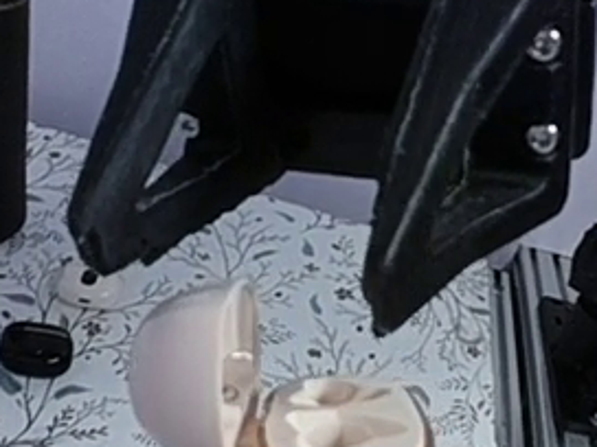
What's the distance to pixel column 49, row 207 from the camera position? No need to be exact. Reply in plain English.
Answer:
The camera is 0.70 m from pixel column 49, row 207.
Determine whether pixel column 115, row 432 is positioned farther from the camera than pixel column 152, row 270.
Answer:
nope
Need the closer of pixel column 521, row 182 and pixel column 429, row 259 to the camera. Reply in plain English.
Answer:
Pixel column 429, row 259 sits closer.
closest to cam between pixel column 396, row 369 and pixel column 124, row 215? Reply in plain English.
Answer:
It looks like pixel column 124, row 215 is nearer.
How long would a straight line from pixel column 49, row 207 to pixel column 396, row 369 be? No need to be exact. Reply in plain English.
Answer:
Roughly 0.36 m in a straight line.
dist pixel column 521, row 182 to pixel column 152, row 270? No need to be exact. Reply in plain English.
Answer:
I'd say 0.53 m.
